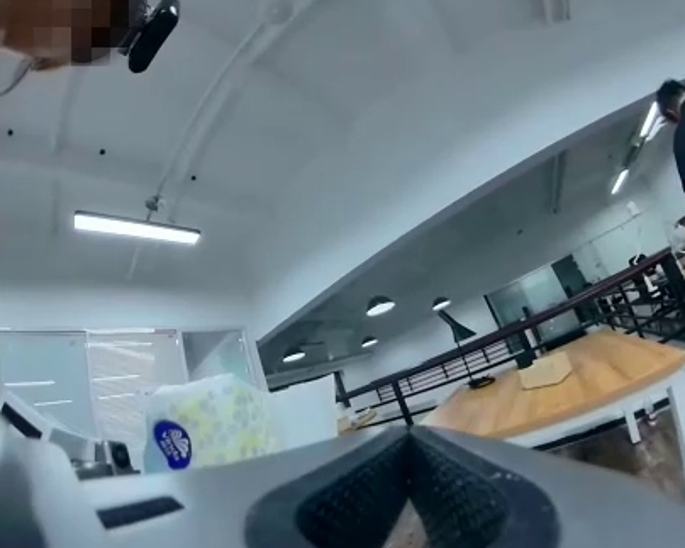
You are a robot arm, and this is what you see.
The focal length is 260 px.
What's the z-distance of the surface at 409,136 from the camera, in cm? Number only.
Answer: 247.0
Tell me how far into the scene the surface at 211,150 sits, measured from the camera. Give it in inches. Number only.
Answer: 108.6
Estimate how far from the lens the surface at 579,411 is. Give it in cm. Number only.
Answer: 41.9
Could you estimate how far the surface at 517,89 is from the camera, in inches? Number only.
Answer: 68.4
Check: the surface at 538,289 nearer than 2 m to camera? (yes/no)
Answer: No
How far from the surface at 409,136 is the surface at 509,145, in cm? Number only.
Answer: 105.0
